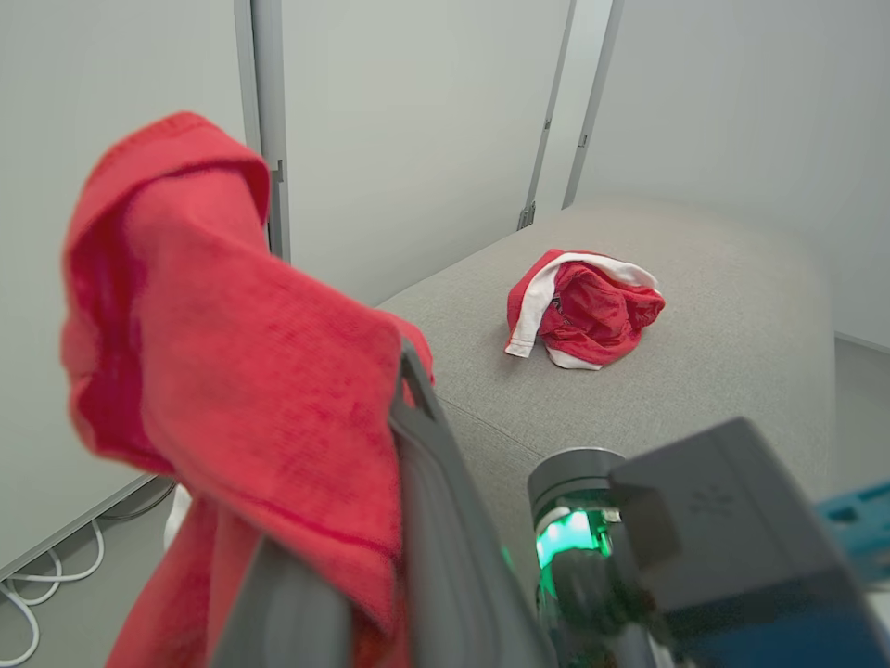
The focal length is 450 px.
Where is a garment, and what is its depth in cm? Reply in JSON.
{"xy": [583, 311], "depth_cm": 48.8}
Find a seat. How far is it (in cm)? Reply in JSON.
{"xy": [722, 391], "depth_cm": 47.1}
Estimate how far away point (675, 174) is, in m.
1.214
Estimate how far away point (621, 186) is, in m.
1.331
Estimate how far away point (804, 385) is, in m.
0.499
